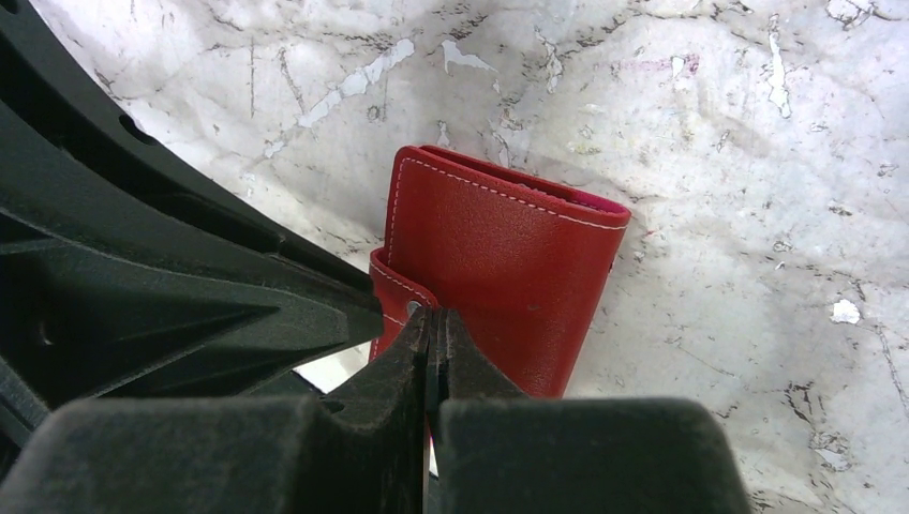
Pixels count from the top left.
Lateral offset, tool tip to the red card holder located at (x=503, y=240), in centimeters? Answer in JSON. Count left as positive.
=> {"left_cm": -2.0}
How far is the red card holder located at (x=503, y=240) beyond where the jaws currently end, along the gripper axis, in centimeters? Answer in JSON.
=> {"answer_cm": 0.9}
